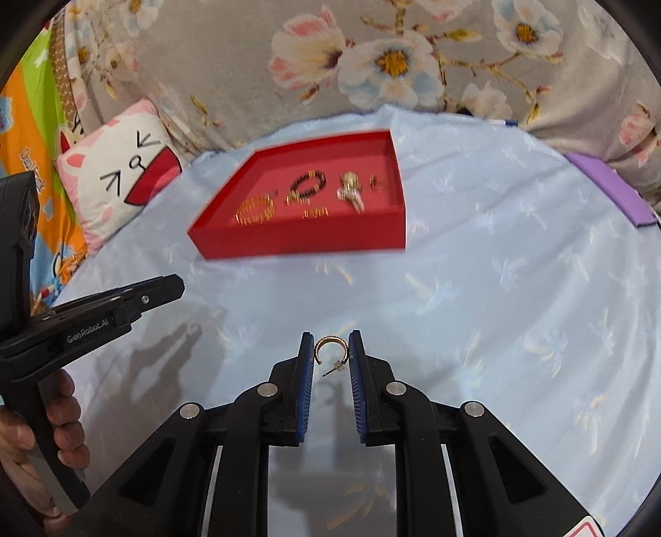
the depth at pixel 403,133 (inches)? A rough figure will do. 16
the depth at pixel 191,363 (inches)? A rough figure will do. 8
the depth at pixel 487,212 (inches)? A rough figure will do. 10
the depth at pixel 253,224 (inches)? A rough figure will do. 9
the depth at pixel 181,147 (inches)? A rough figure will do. 24
